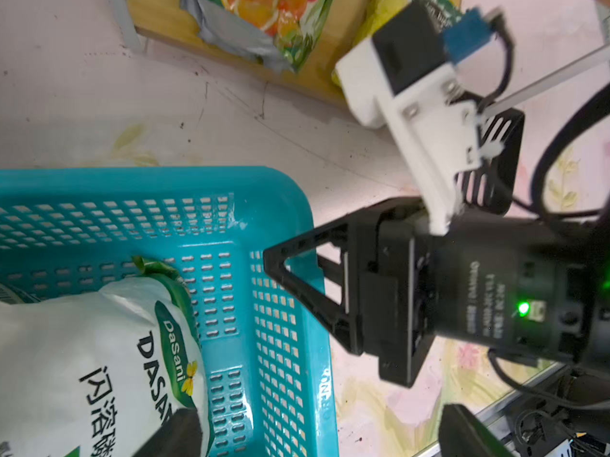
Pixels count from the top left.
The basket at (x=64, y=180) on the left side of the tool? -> yes
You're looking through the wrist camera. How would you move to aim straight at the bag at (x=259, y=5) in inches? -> 1.6 to the left / 4.8 up
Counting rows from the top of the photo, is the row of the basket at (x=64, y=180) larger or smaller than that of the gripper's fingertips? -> smaller
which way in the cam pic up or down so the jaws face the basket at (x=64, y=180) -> up
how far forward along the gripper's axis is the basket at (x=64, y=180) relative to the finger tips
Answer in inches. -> 4.1
